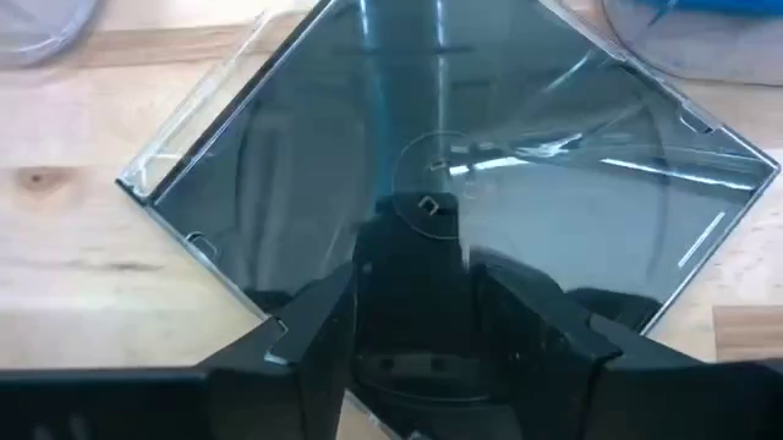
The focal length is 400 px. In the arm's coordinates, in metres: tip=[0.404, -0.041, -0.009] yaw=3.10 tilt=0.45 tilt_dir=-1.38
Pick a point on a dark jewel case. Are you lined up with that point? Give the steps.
Dark jewel case: pixel (439, 159)
Going straight down, the gripper lands at: (429, 285)
Gap right in the picture: about 0.003 m
Gap up in the picture: about 0.038 m
Picture right, in the arm's axes = (cos(yaw), sin(yaw)) = (cos(3.10), sin(3.10)) = (-0.999, 0.042)
Picture up, in the arm's axes = (-sin(yaw), cos(yaw)) = (-0.042, -0.999)
Move = gap right * picture right + gap up * picture up = 0.003 * (-0.999, 0.042) + 0.038 * (-0.042, -0.999) = (-0.005, -0.038) m
Goal = tip + move = (0.404, -0.041) + (-0.005, -0.038) = (0.399, -0.079) m
Length of the move = sqrt((-0.005)^2 + (-0.038)^2) = 0.038 m
Lined up (within 0.02 m)? 0.038 >= 0.02, so no
